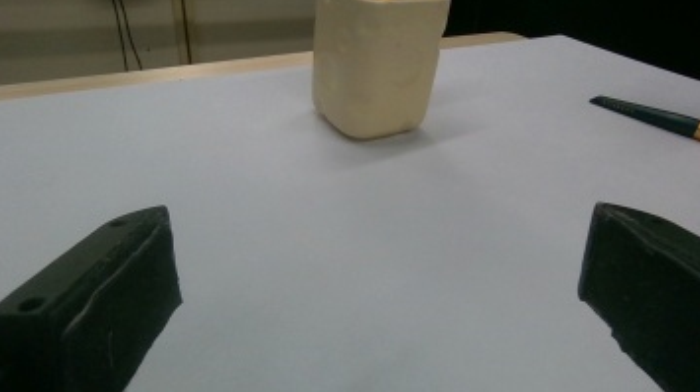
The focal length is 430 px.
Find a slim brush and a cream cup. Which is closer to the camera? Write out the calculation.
Slim brush: at (683, 127), depth: about 40.2 cm
Cream cup: at (375, 52), depth: about 29.7 cm
Comparison: 29.7 < 40.2
Closer: cream cup
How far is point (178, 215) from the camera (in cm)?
25.6
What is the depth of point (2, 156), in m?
0.29
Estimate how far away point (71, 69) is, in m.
1.27
